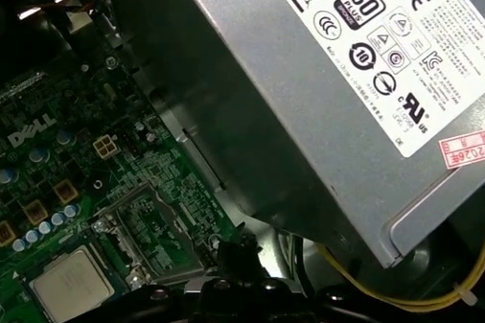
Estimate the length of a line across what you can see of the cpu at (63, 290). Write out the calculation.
Real span ≈ 3.3 cm
Edges: (42, 304), (100, 268)
Span in the image = √((100 - 42)² + (304 - 268)²) = 68 px
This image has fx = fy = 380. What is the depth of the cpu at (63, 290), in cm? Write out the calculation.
Distance = focal length × real span / span in the image = 380 × 3.3 / 68 = 18.4 cm
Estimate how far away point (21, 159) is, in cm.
20.9
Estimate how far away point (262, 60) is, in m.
0.09
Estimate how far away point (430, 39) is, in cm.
9.5
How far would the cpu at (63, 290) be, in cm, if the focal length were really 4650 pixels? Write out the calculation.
Distance = focal length × real span / span in the image = 4650 × 3.3 / 68 = 225.7 cm
